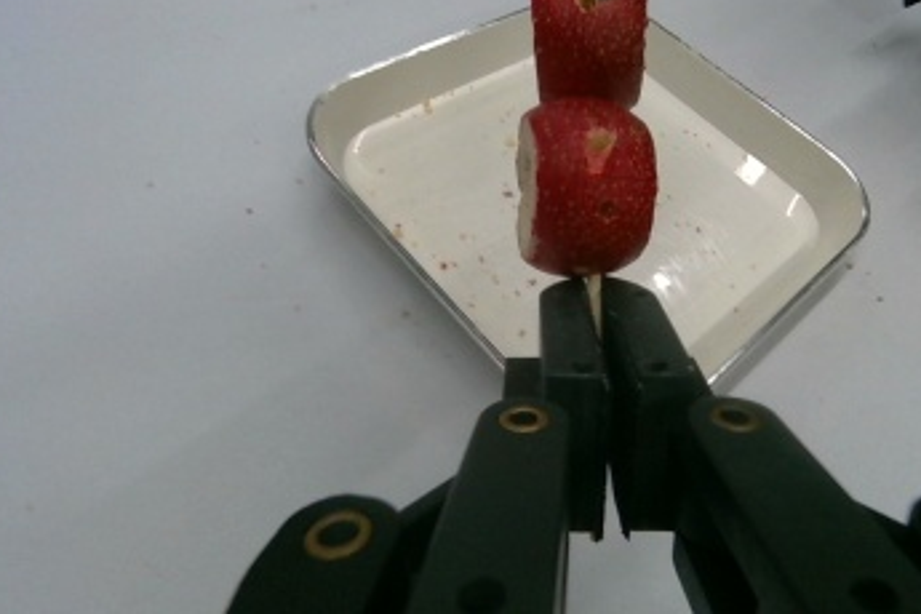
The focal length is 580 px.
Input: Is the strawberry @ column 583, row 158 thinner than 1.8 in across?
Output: yes
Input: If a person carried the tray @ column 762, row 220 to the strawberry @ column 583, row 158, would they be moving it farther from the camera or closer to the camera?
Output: closer
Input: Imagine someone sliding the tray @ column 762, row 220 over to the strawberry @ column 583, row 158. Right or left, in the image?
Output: left
